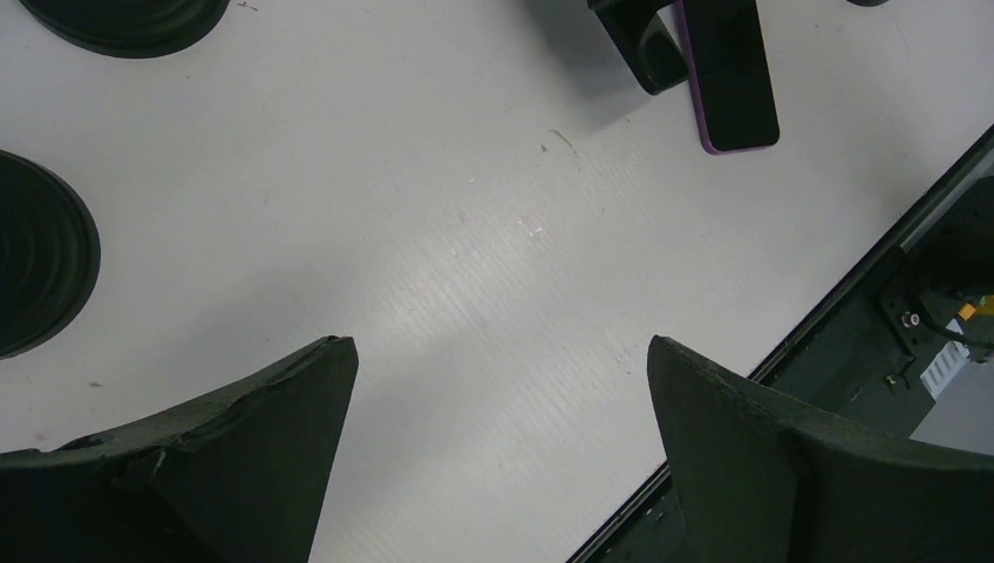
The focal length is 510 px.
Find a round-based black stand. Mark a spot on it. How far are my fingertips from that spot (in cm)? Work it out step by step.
Where the fingertips would meet: at (498, 350), depth ≈ 14.9 cm
Round-based black stand: at (49, 241), depth ≈ 26.6 cm
Forward = object depth − fingertip depth = 26.6 − 14.9 = 11.7 cm
Right of the fingertips ≈ -23.9 cm
Down from the fingertips ≈ -4.3 cm
Total distance = √(forward² + right² + down²) = √(11.7² + (-23.9)² + (-4.3)²) = 27.0 cm
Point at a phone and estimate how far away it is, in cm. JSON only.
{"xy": [722, 32], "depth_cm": 39.7}
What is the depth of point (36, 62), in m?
0.280
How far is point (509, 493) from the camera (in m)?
0.338
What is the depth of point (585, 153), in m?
0.368
